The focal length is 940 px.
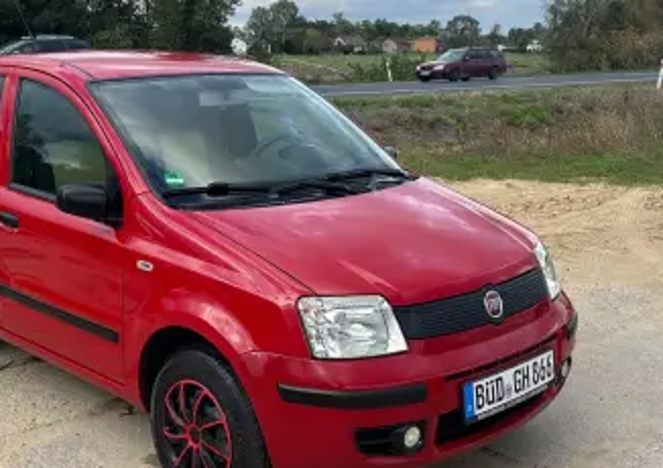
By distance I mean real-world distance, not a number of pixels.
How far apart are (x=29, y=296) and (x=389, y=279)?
190 centimetres

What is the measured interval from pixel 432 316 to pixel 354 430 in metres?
0.49

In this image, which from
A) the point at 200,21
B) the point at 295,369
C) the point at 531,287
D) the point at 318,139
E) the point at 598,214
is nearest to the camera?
the point at 295,369

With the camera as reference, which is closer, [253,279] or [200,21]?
[253,279]

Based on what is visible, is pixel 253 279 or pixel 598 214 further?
pixel 598 214

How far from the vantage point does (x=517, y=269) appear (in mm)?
3808

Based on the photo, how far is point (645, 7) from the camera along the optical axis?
5763cm

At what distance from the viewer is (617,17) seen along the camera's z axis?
57.2m

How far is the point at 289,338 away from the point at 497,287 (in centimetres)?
88

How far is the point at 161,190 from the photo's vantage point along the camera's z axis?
3850mm

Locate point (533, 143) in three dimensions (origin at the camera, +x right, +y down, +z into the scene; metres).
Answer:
(3.61, -1.63, 17.03)

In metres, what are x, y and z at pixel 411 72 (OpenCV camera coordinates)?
(3.81, -7.71, 44.68)

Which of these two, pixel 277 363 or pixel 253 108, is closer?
pixel 277 363

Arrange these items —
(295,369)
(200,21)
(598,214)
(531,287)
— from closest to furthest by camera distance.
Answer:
1. (295,369)
2. (531,287)
3. (598,214)
4. (200,21)

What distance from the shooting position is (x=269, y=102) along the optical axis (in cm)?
465

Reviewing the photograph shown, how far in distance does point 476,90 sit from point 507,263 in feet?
84.8

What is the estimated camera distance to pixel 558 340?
12.9 feet

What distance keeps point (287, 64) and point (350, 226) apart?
39.6 metres

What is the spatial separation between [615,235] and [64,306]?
5.90 m

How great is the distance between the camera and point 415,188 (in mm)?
4351

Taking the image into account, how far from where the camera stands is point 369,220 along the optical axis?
3795 mm

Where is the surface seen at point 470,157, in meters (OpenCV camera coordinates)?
(2.18, -1.21, 14.88)

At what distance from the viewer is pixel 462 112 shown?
76.9 feet
